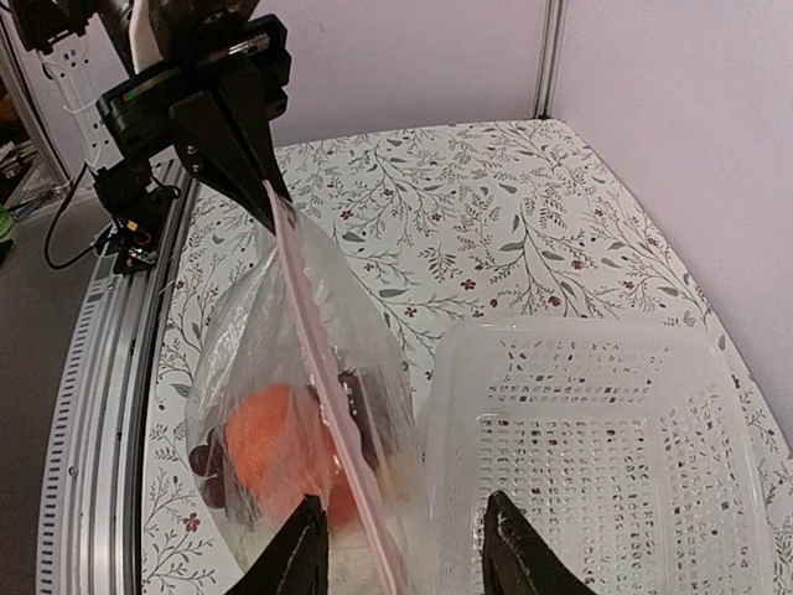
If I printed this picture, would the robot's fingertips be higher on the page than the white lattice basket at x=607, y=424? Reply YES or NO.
NO.
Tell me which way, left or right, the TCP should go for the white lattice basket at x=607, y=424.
Hmm, right.
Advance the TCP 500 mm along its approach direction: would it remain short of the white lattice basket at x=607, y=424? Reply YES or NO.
NO
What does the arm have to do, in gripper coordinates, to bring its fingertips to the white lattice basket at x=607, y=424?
Move 209 mm right, 190 mm down and 221 mm forward.
